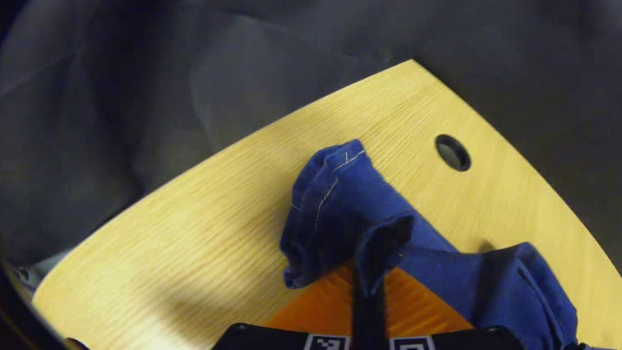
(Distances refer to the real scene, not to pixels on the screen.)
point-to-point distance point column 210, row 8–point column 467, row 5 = 376mm
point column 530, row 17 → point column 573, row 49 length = 67mm
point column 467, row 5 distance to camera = 202mm
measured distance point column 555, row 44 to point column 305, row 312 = 358mm
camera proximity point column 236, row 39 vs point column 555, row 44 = point column 555, row 44
